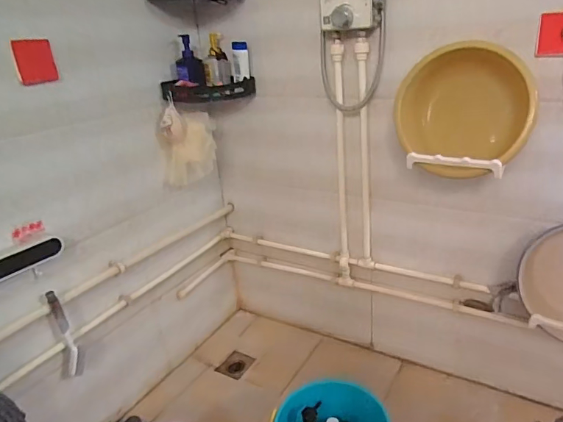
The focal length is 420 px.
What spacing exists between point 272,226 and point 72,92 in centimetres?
74.3

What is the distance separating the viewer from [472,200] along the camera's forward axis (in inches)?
43.21

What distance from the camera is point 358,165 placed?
1230mm

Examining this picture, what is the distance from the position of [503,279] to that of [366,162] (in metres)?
0.500

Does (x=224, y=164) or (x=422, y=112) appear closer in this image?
(x=422, y=112)

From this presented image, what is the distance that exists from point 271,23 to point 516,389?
1306 mm

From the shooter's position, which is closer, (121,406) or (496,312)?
(496,312)

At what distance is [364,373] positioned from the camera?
1.336 meters

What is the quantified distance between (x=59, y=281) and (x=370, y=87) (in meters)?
0.935

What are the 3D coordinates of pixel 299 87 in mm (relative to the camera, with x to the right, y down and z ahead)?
(56, -368, 1239)

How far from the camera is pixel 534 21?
0.888m

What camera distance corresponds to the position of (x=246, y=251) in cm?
165.6

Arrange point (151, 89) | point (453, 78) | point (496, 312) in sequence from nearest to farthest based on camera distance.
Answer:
point (453, 78) → point (496, 312) → point (151, 89)

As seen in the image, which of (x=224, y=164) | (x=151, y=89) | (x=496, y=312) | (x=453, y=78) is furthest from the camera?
(x=224, y=164)

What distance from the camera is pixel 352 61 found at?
43.58 inches

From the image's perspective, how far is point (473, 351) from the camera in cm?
126.9

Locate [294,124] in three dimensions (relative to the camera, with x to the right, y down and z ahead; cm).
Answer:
(4.3, -27.1, 130.4)

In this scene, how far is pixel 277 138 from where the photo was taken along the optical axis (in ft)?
4.475

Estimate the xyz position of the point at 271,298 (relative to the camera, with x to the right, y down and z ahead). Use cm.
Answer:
(-3.6, 36.1, 176.8)

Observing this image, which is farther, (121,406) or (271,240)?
(271,240)

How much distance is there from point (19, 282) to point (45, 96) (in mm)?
445

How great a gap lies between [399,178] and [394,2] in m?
0.465

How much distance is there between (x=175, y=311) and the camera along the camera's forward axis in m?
1.472
